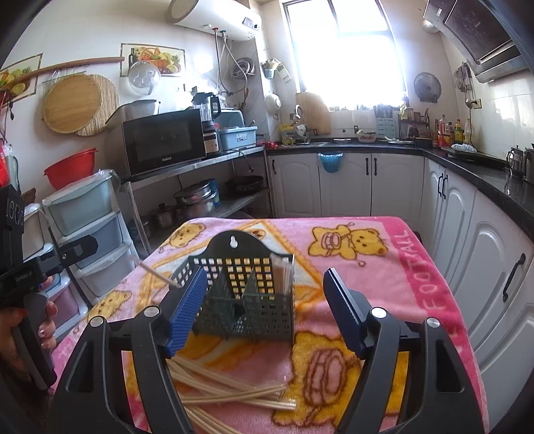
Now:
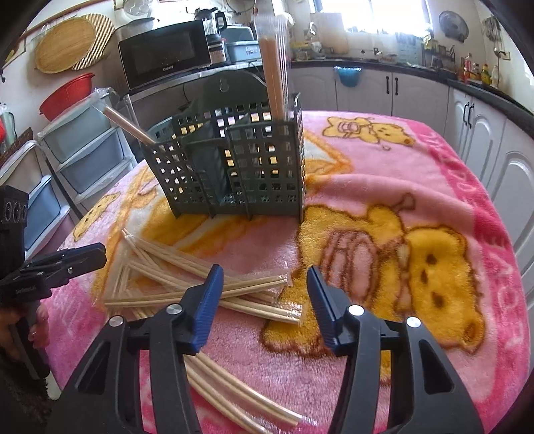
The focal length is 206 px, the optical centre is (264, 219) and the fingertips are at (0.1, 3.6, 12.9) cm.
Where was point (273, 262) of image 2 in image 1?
[275, 374]
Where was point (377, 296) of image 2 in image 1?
[344, 391]
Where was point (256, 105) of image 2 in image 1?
[259, 261]
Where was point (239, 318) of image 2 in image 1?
[257, 410]
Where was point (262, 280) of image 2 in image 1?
[269, 388]
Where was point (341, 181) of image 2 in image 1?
[322, 309]
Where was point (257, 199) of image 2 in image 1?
[261, 331]
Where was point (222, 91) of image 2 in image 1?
[232, 246]
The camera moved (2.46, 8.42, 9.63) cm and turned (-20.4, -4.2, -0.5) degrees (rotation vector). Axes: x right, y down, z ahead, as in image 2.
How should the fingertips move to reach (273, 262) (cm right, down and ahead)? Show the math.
Match in image 1: (275, 374)
Lens distortion: too large to triangulate
Depth: about 18.7 cm
Right of the camera = (x - centre x) * depth / focal length = (273 - 264) * 18.7 / 206 = 0.8 cm
Down from the camera = (y - centre y) * depth / focal length = (262 - 219) * 18.7 / 206 = 3.9 cm
From the fingertips = (right, down, depth) - fingertips = (0.8, 3.9, 18.7) - (0.1, 3.6, 12.9) = (0.7, 0.3, 5.8) cm
If I closed now, would that point be between the fingertips? no
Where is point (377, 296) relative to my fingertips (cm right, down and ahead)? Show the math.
Match in image 1: (344, 391)
Lens distortion: too large to triangulate
Depth: about 14.0 cm
Right of the camera: about 9.1 cm
Down from the camera: about 6.2 cm
From the fingertips = (right, down, depth) - fingertips = (9.1, 6.2, 14.0) - (0.1, 3.6, 12.9) = (9.0, 2.6, 1.1) cm
If I closed now, would that point be between the fingertips? no
